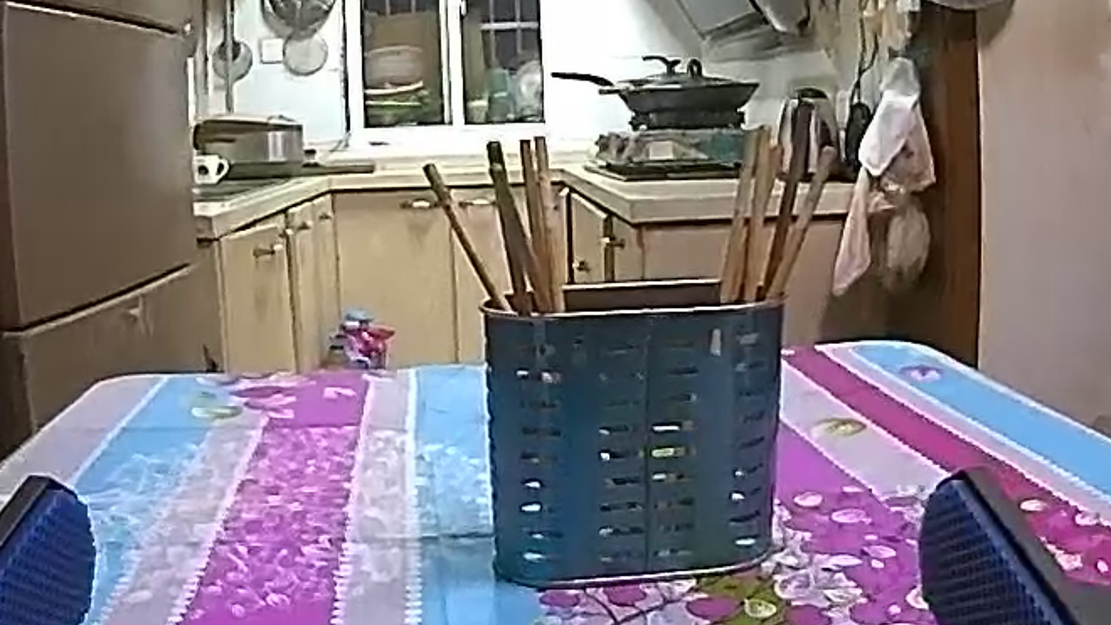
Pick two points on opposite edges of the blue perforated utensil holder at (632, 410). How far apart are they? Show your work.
Real size ~ 14.1 cm
Opposite edges: (490, 438), (776, 428)
Size in the image = sqrt((776 - 490)**2 + (438 - 428)**2) = 286 px
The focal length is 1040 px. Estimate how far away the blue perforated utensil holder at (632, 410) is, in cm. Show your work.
Distance = focal length * real size / size in the image = 1040 * 14.1 / 286 = 51.3 cm
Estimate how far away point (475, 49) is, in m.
3.983
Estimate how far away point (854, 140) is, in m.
2.164
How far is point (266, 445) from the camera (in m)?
0.716
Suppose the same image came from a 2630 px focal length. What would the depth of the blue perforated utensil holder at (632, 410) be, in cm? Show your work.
Distance = focal length * real size / size in the image = 2630 * 14.1 / 286 = 129.7 cm
